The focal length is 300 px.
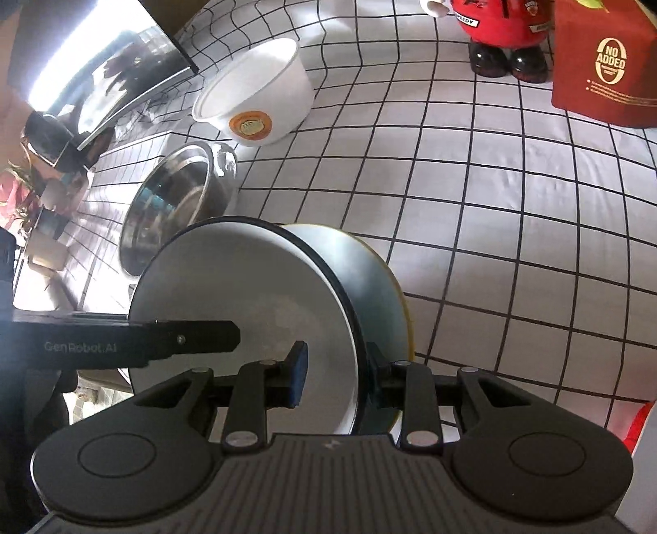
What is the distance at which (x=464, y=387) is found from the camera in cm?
7.5

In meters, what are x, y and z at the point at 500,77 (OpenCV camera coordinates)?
(0.176, -0.206, 0.236)

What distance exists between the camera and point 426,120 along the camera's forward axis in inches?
10.06

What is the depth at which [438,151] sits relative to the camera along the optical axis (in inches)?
9.46

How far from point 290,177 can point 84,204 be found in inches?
30.75

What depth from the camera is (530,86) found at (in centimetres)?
21.8

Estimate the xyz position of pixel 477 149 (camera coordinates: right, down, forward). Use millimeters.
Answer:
(123, -106, 225)

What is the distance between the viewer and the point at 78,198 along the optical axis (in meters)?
0.737

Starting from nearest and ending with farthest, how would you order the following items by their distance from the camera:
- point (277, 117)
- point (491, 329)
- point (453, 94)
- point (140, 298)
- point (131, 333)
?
point (131, 333) < point (140, 298) < point (491, 329) < point (453, 94) < point (277, 117)

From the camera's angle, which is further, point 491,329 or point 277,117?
point 277,117

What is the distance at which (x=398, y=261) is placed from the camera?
8.86 inches

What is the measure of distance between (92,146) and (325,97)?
0.917 meters

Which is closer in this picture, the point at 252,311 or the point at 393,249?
the point at 252,311

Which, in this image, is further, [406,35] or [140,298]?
[406,35]

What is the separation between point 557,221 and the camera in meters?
0.179

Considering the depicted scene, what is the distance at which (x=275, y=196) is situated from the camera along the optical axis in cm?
30.2

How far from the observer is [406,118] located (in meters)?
0.267

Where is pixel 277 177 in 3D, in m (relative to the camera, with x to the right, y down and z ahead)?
(-0.060, -0.103, 0.311)

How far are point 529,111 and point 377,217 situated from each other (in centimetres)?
18.8

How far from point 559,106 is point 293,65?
0.880 feet

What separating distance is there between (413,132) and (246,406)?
269 mm

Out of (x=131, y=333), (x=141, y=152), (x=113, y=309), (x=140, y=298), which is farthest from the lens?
(x=141, y=152)

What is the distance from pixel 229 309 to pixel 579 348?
0.221m
